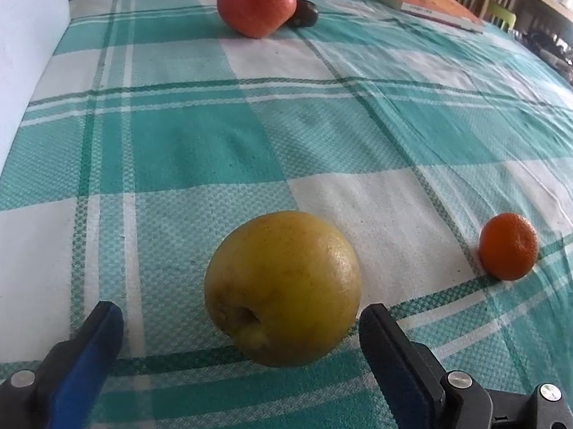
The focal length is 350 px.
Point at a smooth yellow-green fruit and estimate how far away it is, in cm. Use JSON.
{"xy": [283, 278], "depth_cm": 9.0}
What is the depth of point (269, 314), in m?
0.089
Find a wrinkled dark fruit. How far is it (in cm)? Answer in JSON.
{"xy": [305, 16], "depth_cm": 29.8}
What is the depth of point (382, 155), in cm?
19.4
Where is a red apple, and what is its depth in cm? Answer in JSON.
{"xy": [257, 1], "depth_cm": 24.6}
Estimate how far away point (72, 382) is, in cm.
7.3
